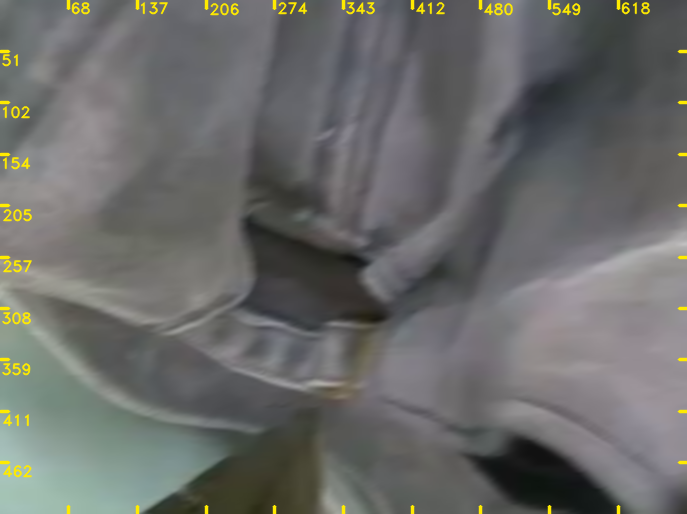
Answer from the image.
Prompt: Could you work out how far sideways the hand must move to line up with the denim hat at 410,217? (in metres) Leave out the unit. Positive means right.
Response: -0.008

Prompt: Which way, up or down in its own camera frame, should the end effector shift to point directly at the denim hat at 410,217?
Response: up

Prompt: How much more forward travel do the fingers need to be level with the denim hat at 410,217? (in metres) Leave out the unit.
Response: 0.022

